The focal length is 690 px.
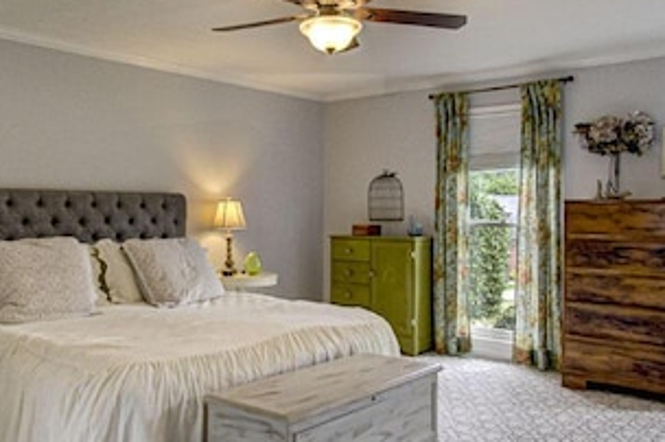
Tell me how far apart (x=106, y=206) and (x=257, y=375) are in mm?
2439

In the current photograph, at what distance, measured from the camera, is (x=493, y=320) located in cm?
635

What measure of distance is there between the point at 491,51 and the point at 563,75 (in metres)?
0.81

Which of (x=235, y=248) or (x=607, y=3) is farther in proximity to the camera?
(x=235, y=248)

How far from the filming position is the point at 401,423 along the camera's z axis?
321 cm

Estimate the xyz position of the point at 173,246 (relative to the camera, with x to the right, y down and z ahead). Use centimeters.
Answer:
(-111, 18, 475)

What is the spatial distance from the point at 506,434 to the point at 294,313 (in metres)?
1.47

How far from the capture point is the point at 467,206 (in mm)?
6287

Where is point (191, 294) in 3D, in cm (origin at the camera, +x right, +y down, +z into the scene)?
(-94, 49, 450)

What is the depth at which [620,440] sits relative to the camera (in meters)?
4.05

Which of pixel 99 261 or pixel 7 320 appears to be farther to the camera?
pixel 99 261

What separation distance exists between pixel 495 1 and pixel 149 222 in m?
2.94

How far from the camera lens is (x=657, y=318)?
15.9ft

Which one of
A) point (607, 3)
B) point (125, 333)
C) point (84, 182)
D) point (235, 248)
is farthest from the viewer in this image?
point (235, 248)

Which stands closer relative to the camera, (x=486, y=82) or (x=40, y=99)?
(x=40, y=99)

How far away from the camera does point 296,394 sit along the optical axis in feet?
9.24

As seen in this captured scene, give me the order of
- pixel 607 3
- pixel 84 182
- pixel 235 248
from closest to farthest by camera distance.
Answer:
pixel 607 3 → pixel 84 182 → pixel 235 248

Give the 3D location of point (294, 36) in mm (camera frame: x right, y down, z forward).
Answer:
(-271, -1258, 4798)

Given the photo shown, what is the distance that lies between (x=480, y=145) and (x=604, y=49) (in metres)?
1.32

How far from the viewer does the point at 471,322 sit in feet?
21.0

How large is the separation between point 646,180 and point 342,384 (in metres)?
3.51

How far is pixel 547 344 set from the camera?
18.9ft

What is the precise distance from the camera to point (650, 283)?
4885 mm
